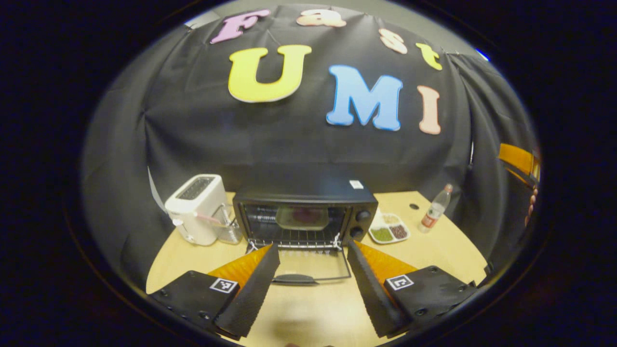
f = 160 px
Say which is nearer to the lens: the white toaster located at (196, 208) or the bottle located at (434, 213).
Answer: the white toaster
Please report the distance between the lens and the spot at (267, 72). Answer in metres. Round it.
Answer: 0.46 m
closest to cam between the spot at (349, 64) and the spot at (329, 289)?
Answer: the spot at (329, 289)
